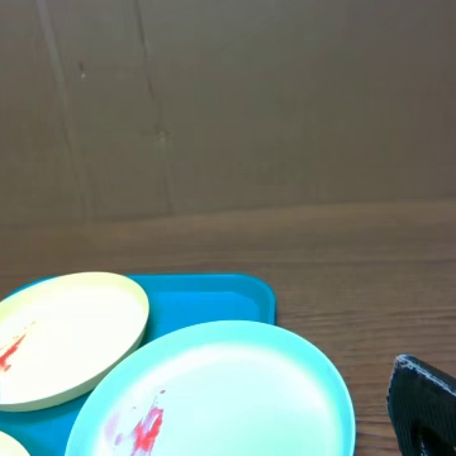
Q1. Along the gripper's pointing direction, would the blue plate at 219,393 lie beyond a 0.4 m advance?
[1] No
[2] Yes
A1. 1

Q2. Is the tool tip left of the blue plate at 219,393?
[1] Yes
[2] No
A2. 1

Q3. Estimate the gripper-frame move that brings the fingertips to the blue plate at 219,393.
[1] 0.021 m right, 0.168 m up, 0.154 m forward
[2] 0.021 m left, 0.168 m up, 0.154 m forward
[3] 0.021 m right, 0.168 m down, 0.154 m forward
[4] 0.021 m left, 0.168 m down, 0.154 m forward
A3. 3

